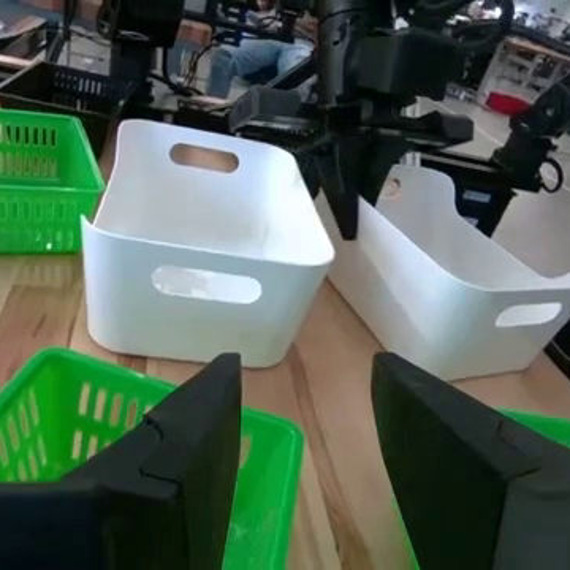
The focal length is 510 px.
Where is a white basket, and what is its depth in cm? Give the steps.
Pixel: (190, 255)
Edge pixels: (83, 227), (325, 273)
Apparent size = sqrt((325 - 83)^2 + (273 - 227)^2) = 246 px
Real size: about 12.5 cm
Depth = focal length * real size / apparent size = 510 * 12.5 / 246 = 25.9 cm
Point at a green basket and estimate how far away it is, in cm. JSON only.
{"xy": [0, 214], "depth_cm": 32.8}
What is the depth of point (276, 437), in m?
0.21
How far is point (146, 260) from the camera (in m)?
0.26
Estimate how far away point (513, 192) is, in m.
0.80
